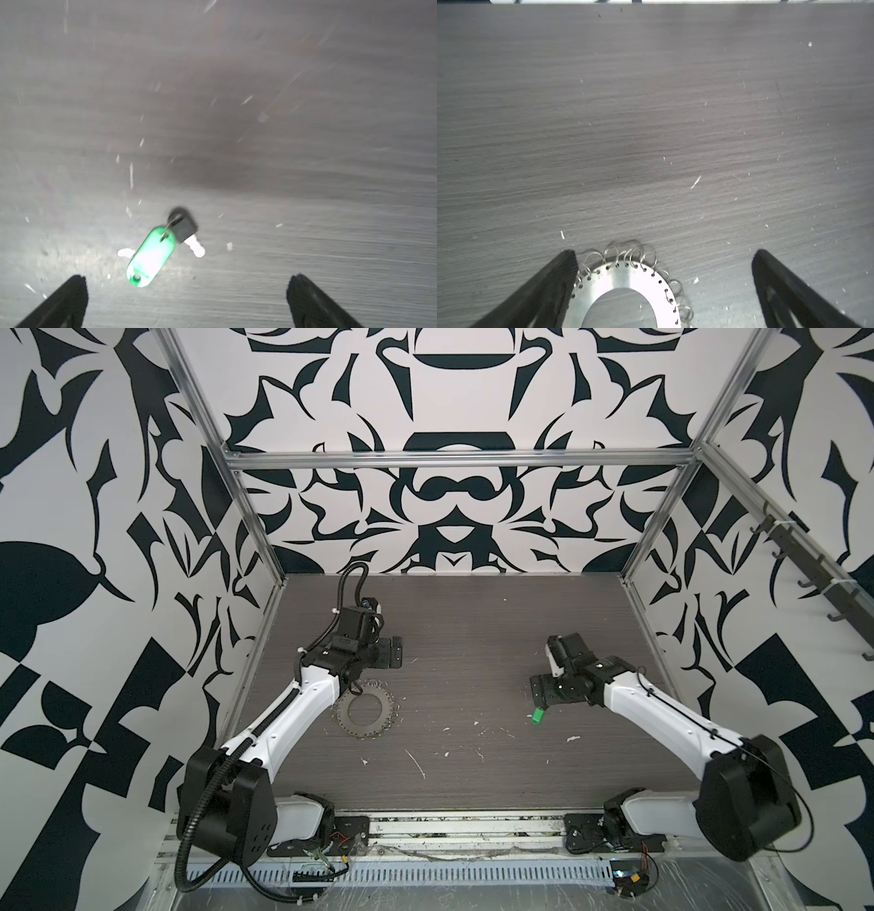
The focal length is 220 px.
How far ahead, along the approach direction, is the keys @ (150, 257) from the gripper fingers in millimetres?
54
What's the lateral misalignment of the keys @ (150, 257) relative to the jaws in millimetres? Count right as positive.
-28
